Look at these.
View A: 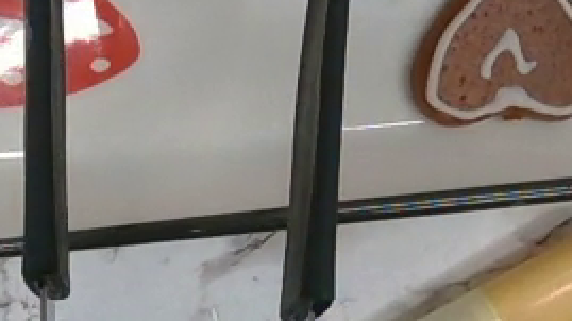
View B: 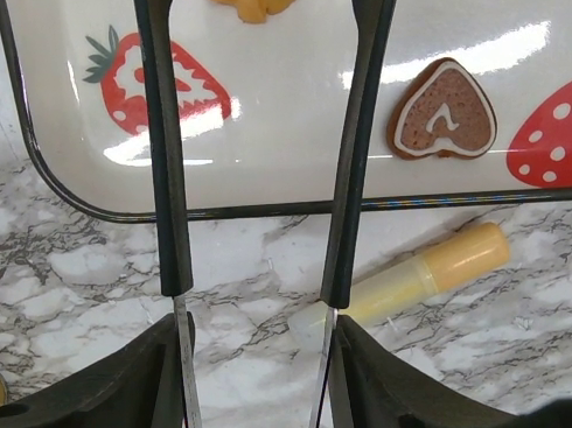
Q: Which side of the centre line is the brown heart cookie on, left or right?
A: right
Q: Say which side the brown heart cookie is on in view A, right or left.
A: right
